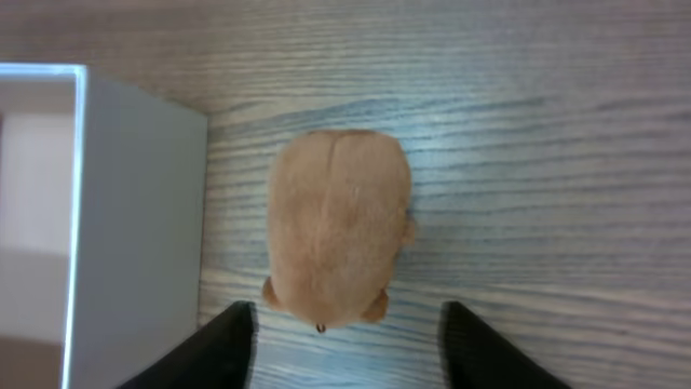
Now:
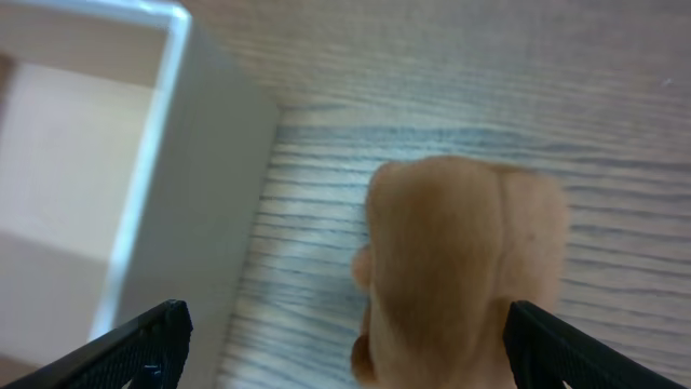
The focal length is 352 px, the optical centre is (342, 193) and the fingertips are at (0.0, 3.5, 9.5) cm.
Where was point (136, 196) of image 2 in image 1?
[76, 198]
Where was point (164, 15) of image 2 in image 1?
[69, 74]
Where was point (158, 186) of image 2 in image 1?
[92, 190]
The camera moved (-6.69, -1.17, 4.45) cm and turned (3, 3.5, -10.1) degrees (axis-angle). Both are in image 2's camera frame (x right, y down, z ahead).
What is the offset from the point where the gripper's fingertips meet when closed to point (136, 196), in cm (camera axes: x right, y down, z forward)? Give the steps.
In image 1: (76, 198)
Lens distortion: small
Without the rotation = (76, 198) rotated by (-3, -3.5, 10.1) degrees = (43, 166)
Parallax in x = 43 - 136 = -93 px
Pixels from centre = 43 - 342 = -299 px
Depth = (focal length · move right - pixels from centre · move ahead) / parallax = (352 · (-6.69) - (-299) · 4.45) / (-93) = (-2354.88 - (-1330.55)) / (-93) = -1024.33 / (-93) = 11.0 cm
Right of the camera = (x - centre x) · depth / focal length = (136 - 342) · 11.0 / 352 = -6.4 cm
Down from the camera = (y - centre y) · depth / focal length = (196 - 193) · 11.0 / 352 = 0.1 cm
Offset = (right, down, depth) - fingertips = (-6.4, 0.1, 11.0) - (0.0, 3.5, 9.5) = (-6.4, -3.4, 1.5) cm
Between the fingers? no
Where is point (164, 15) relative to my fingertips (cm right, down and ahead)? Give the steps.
In image 1: (69, 74)
Lens distortion: small
Without the rotation = (69, 74) rotated by (-3, -3.5, 10.1) degrees = (64, 40)
Parallax in x = 64 - 164 = -100 px
Pixels from centre = 64 - 342 = -278 px
Depth = (focal length · move right - pixels from centre · move ahead) / parallax = (352 · (-6.69) - (-278) · 4.45) / (-100) = (-2354.88 - (-1237.1)) / (-100) = -1117.78 / (-100) = 11.2 cm
Right of the camera = (x - centre x) · depth / focal length = (164 - 342) · 11.2 / 352 = -5.7 cm
Down from the camera = (y - centre y) · depth / focal length = (15 - 193) · 11.2 / 352 = -5.7 cm
Offset = (right, down, depth) - fingertips = (-5.7, -5.7, 11.2) - (0.0, 3.5, 9.5) = (-5.7, -9.2, 1.7) cm
Between the fingers? no
